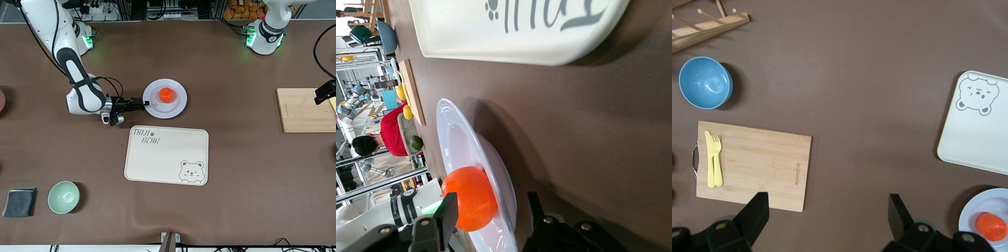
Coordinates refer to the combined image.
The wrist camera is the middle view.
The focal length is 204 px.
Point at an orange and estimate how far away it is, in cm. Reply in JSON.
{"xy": [469, 199], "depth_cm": 19.6}
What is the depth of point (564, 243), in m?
0.103
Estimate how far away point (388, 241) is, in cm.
10.0
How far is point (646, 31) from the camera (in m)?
0.070
